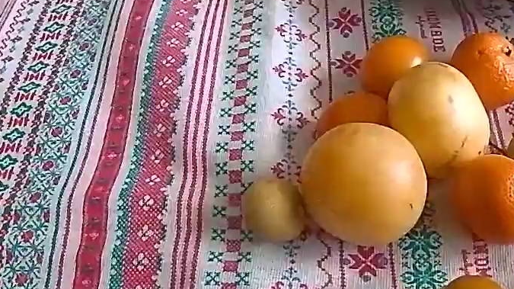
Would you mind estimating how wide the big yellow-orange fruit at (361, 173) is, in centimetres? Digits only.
4.9

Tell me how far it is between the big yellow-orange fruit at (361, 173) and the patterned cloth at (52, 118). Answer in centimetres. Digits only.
18.4

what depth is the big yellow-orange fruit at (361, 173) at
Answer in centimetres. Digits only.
21.1

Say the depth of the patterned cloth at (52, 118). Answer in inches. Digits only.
11.4

